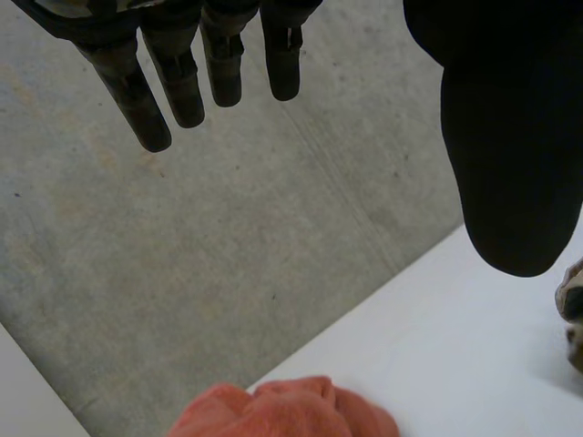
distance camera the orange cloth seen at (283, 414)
Approx. 28.6 cm.
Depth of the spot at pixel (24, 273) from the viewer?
Approx. 55.0 cm.
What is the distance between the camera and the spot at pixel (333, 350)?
Approx. 54.0 cm.
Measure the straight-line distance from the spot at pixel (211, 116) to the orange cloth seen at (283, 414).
Approx. 47.4 cm.
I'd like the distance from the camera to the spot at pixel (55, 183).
Approx. 55.7 cm.
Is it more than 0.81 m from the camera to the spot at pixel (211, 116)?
No.
